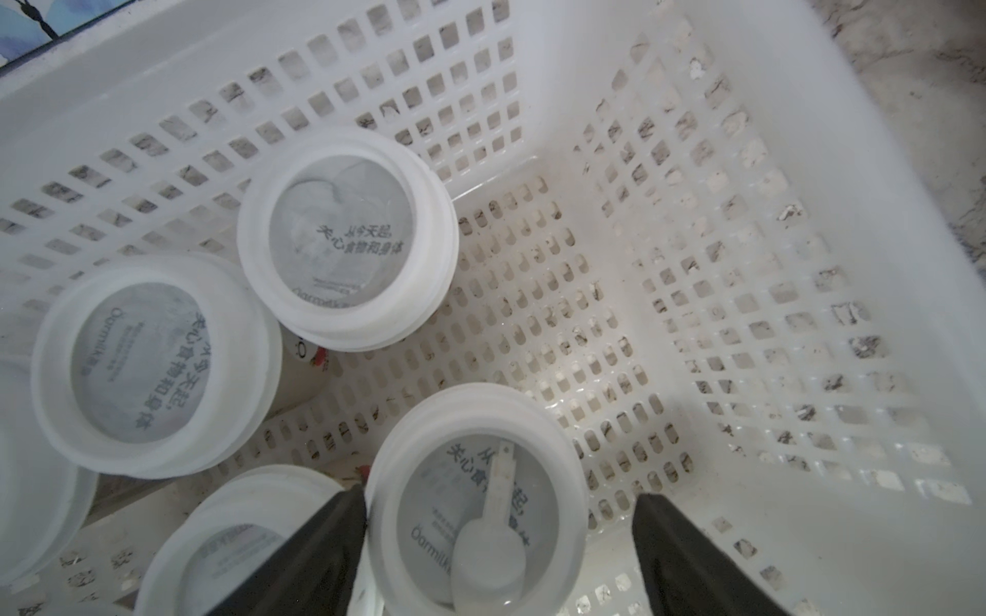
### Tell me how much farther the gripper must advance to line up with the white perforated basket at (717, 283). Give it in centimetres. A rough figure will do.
Roughly 6 centimetres

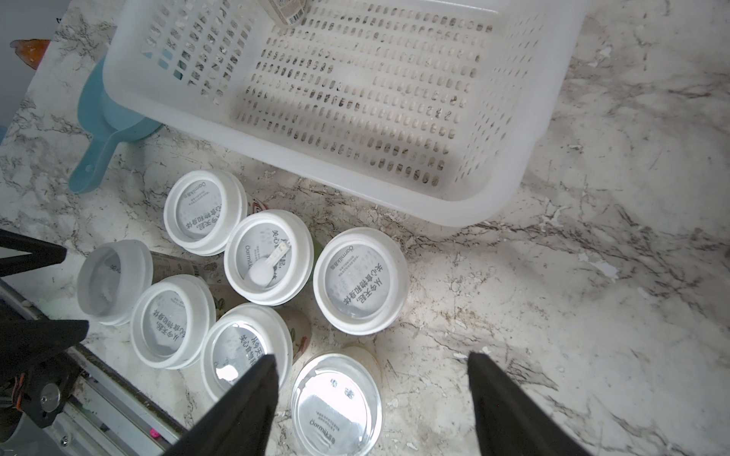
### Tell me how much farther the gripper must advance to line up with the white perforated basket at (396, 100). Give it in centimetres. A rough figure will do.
Roughly 24 centimetres

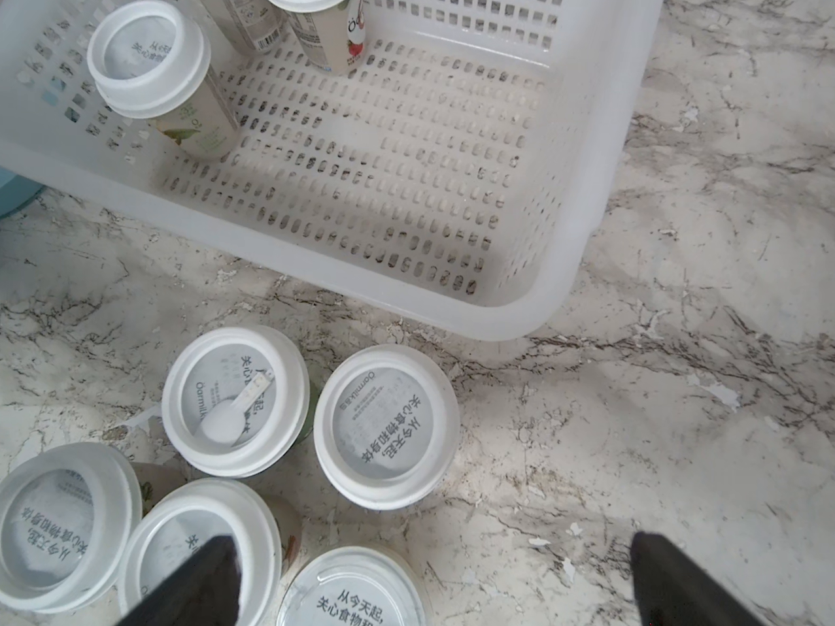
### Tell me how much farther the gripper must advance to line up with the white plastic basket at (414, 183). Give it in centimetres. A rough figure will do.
Roughly 26 centimetres

